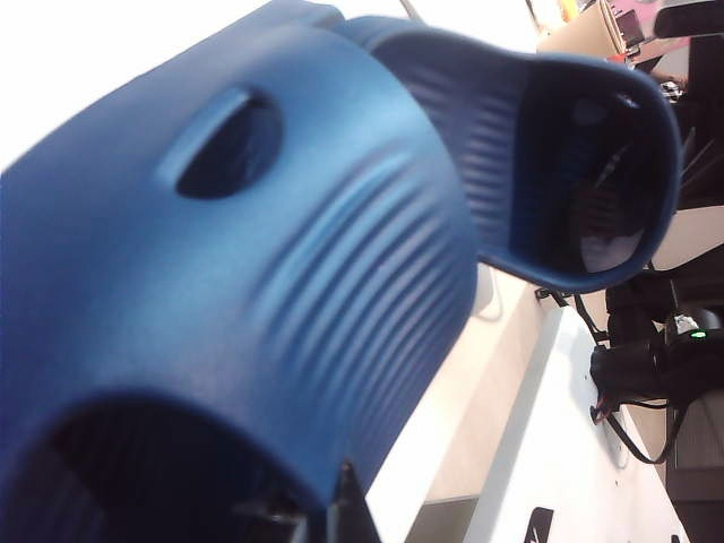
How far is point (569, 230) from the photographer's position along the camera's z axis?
0.18 meters

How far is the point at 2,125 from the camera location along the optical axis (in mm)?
166

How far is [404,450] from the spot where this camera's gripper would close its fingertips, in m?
0.19

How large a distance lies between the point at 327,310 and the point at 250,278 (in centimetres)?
1.7

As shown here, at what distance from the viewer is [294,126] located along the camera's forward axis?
10.6 centimetres

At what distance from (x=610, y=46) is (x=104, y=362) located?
30.95 inches

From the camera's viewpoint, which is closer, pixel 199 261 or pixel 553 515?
pixel 199 261

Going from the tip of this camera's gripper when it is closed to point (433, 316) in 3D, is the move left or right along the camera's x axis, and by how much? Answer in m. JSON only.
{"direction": "right", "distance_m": 0.024}

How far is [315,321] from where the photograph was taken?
3.86 inches

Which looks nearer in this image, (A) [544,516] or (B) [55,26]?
(B) [55,26]

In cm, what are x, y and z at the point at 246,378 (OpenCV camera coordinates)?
(-2.1, 1.8, 8.7)

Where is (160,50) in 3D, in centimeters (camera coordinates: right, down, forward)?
(-9.1, -9.6, 22.2)

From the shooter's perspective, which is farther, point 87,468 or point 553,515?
point 553,515

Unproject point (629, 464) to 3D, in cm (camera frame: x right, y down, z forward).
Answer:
(29.5, 21.9, 59.1)

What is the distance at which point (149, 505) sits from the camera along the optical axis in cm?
10.7

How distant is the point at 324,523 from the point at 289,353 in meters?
0.03

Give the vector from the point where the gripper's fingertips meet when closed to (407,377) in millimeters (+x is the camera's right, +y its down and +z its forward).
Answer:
(18, -13, 27)

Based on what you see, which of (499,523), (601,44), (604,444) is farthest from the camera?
(601,44)

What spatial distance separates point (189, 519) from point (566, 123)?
0.510ft

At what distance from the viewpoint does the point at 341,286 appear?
0.333 ft

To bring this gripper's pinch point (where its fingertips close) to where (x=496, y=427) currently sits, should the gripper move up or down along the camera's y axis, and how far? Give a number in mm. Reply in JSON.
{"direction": "down", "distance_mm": 86}

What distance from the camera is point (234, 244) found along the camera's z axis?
0.09 meters

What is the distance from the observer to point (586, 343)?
22.55 inches

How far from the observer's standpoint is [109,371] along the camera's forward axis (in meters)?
0.08

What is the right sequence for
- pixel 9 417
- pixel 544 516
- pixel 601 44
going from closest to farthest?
pixel 9 417, pixel 544 516, pixel 601 44
